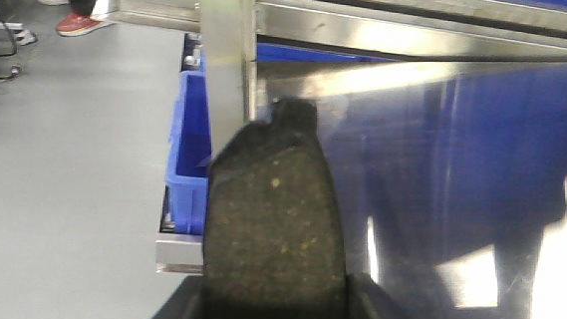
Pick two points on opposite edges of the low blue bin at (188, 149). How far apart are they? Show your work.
Physical size ≈ 34.2 cm
Edge pixels: (182, 232), (195, 71)
Size in pixels = √((195 − 182)² + (232 − 71)²) = 162 px
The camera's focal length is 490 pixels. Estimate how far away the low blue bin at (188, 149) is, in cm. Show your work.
Depth = focal length × physical size / size in pixels = 490 × 34.2 / 162 = 103.4 cm
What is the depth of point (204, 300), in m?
0.109
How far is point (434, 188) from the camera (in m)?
0.458
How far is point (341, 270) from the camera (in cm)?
11.5
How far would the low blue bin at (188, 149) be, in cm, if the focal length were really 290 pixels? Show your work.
Depth = focal length × physical size / size in pixels = 290 × 34.2 / 162 = 61.2 cm
